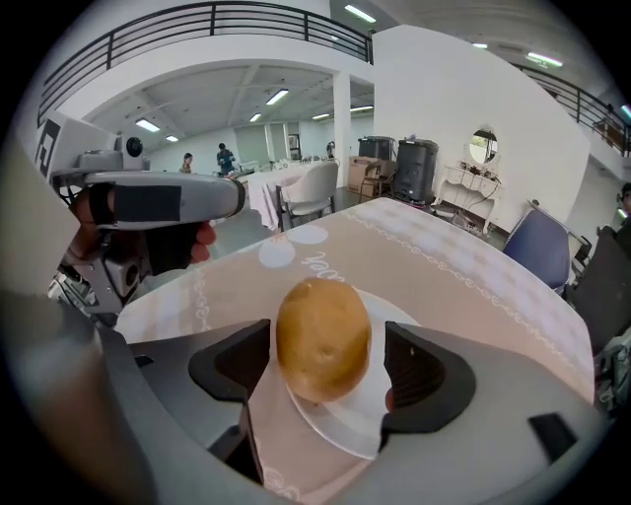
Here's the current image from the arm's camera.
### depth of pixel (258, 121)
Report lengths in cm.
Depth: 373 centimeters.

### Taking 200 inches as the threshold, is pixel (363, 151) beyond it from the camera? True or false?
false

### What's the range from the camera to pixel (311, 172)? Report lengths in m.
I'd say 0.82 meters.

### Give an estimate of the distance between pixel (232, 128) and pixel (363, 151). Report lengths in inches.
About 177 inches, straight-line.

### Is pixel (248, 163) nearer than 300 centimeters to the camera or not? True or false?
false

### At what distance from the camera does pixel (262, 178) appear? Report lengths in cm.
110 centimeters, roughly.

